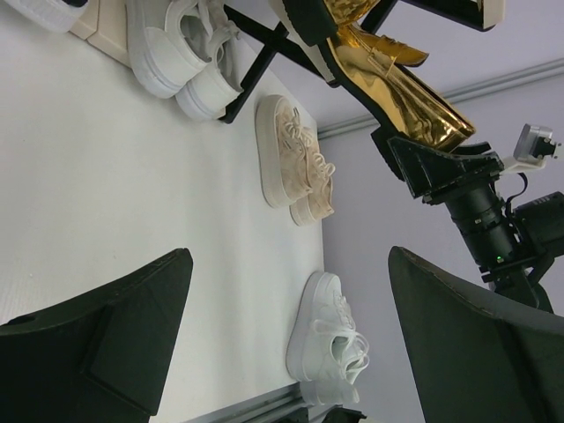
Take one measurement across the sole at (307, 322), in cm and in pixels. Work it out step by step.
Physical size: about 24.6 cm
Endpoints: (296, 378), (318, 273)
Size in pixels = sqrt((318 - 296)^2 + (378 - 273)^2) = 107 px
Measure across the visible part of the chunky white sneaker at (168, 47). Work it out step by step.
Physical size: about 9.3 cm
Endpoints: (128, 50), (205, 46)
Size in pixels = sqrt((205 - 128)^2 + (50 - 46)^2) = 77 px
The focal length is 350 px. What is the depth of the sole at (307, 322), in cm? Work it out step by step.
Distance = focal length * physical size / size in pixels = 350 * 24.6 / 107 = 80.5 cm
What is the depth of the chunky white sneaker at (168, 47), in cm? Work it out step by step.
Distance = focal length * physical size / size in pixels = 350 * 9.3 / 77 = 42.3 cm
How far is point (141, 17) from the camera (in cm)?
40.7
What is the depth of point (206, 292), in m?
0.513
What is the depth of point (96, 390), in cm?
7.9
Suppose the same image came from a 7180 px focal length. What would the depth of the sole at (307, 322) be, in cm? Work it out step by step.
Distance = focal length * physical size / size in pixels = 7180 * 24.6 / 107 = 1650.7 cm
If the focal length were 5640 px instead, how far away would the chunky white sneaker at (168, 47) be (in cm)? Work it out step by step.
Distance = focal length * physical size / size in pixels = 5640 * 9.3 / 77 = 681.2 cm
